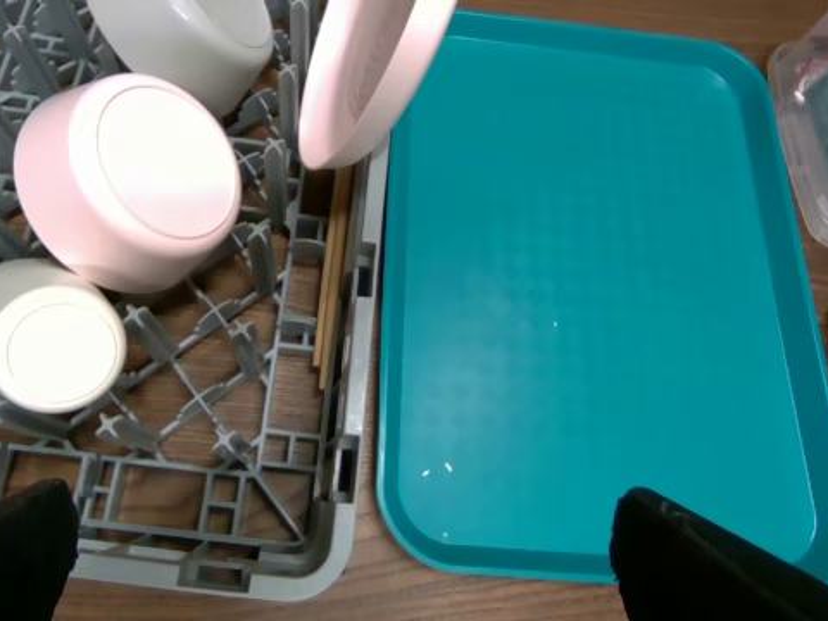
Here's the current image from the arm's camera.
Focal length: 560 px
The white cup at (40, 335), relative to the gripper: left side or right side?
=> left
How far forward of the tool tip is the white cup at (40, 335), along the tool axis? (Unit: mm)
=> 136
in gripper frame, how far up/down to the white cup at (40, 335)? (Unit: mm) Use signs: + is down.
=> 40
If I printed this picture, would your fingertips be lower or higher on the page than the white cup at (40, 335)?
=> lower
